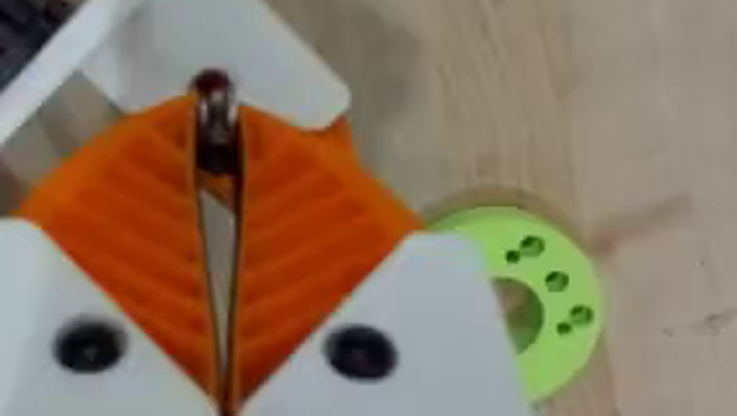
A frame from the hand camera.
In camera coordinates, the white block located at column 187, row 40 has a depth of 203 mm.
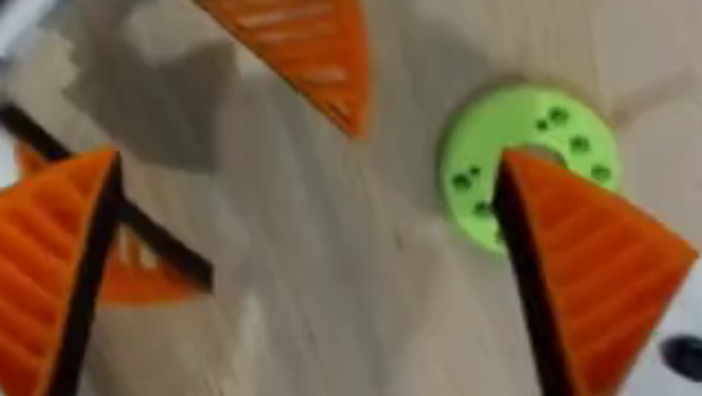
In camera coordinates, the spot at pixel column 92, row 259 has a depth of 148 mm.
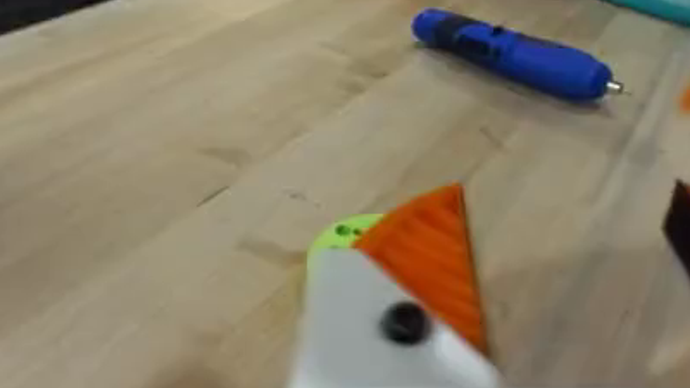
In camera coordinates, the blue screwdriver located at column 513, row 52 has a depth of 562 mm.
